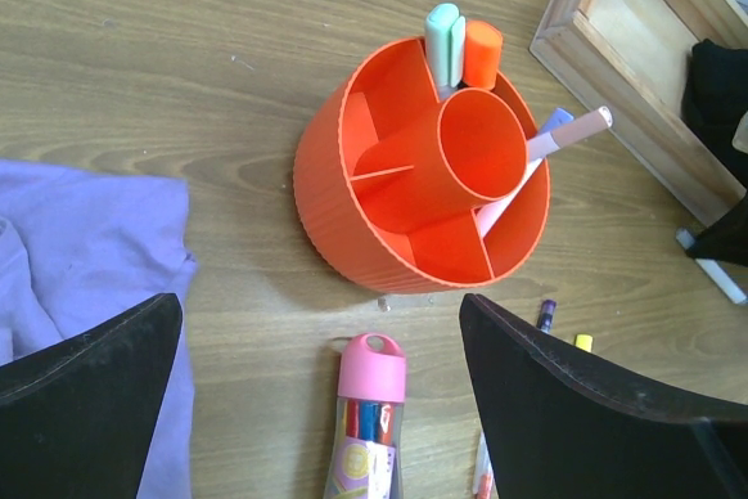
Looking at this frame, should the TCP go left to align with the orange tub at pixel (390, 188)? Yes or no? No.
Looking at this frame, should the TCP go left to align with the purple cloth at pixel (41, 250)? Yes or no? Yes.
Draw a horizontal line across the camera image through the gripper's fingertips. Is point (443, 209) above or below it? Above.
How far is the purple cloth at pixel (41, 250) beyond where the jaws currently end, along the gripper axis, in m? 0.079 m.
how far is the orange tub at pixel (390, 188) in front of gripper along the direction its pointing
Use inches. 5.3 in.
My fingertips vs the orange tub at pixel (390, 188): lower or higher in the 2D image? Lower.
